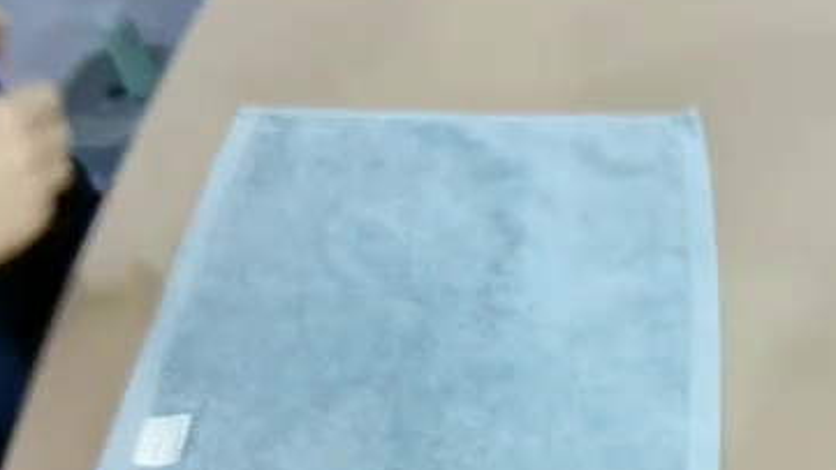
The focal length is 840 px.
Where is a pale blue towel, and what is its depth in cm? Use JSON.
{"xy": [450, 339], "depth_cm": 48.8}
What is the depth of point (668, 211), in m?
0.531
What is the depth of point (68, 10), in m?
2.271
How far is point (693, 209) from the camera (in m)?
0.532
